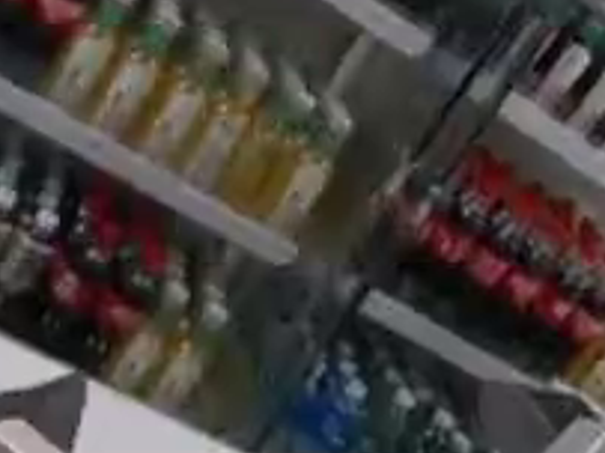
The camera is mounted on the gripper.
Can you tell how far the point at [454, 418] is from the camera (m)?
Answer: About 1.71 meters from the camera.
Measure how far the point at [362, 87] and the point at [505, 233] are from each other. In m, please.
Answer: It comes to 0.40 meters.
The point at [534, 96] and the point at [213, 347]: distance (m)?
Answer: Roughly 0.62 meters in a straight line.
